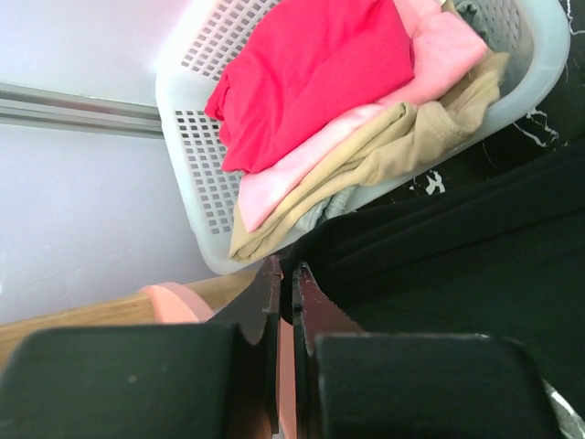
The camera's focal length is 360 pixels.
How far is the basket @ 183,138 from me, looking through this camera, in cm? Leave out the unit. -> 42.0
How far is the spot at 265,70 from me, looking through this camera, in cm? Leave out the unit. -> 34.4
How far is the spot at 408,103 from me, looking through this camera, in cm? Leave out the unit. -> 21.6
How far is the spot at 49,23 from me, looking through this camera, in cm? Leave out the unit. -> 31.7
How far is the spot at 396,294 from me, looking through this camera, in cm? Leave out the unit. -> 22.6
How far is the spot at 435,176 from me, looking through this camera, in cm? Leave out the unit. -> 31.6
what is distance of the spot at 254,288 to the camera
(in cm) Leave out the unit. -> 10.8
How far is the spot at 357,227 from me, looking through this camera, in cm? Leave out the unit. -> 20.5
